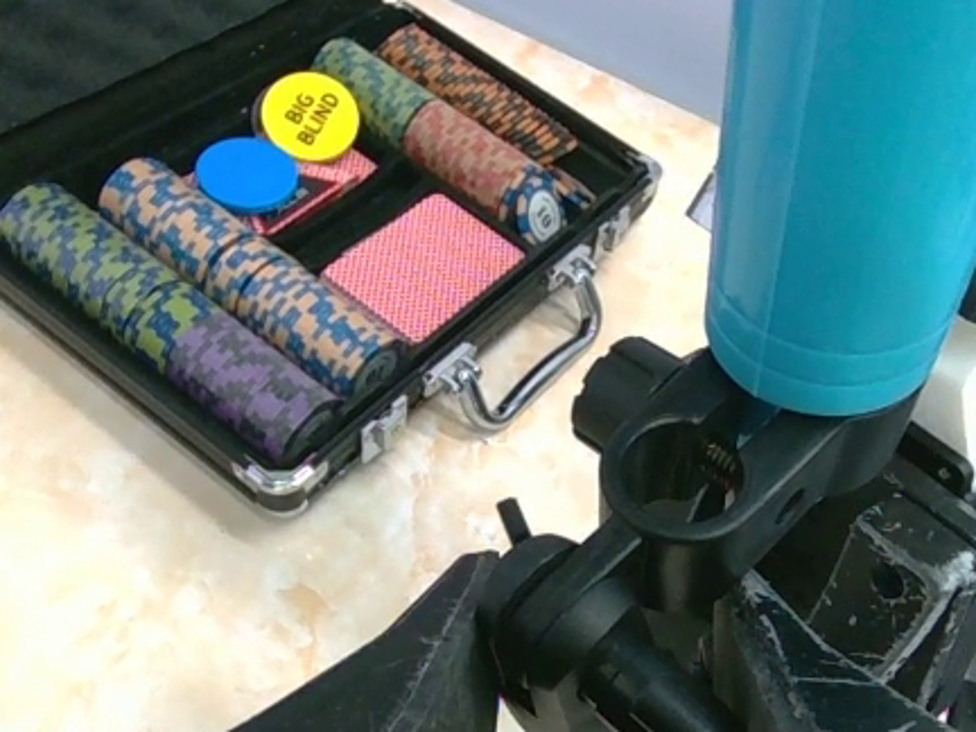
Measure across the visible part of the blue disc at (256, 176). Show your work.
Physical span ≈ 4.8 cm
Edge pixels: (197, 176), (297, 176)
Span in the image = 297 − 197 = 100 px
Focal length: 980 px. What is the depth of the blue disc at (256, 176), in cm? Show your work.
Depth = focal length × physical span / span in the image = 980 × 4.8 / 100 = 47.0 cm
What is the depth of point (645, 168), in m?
0.553
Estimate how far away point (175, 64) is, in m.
0.507
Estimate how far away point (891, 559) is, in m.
0.182
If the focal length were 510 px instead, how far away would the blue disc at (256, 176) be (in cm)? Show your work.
Depth = focal length × physical span / span in the image = 510 × 4.8 / 100 = 24.5 cm
